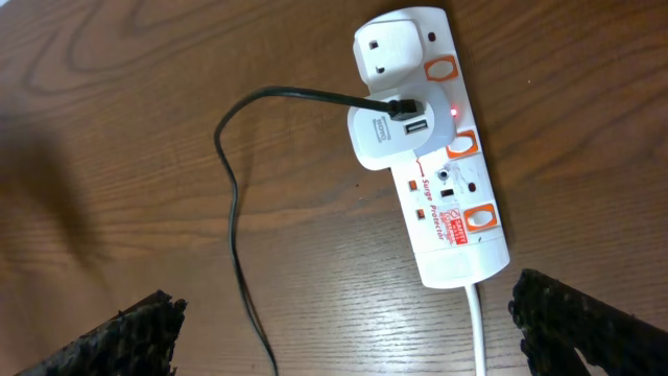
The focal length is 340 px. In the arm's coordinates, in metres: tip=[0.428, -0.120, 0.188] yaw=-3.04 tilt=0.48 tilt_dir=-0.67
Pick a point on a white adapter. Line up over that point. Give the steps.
White adapter: at (404, 51)
Where the gripper would land: (411, 212)
Gap right in the picture ≈ -0.007 m
Gap up in the picture ≈ 0.115 m
Picture right, in the arm's axes = (cos(yaw), sin(yaw)) = (cos(-3.04), sin(-3.04)) = (-0.995, -0.101)
Picture up, in the arm's axes = (-sin(yaw), cos(yaw)) = (0.101, -0.995)
Move = gap right × picture right + gap up × picture up = -0.007 × (-0.995, -0.101) + 0.115 × (0.101, -0.995) = (0.019, -0.114) m
Target = tip + move = (0.428, -0.120) + (0.019, -0.114) = (0.447, -0.234) m
Length of the move = √(0.019² + (-0.114)²) = 0.116 m
Already lined up (within 0.02 m)? 0.116 ≥ 0.02, so no
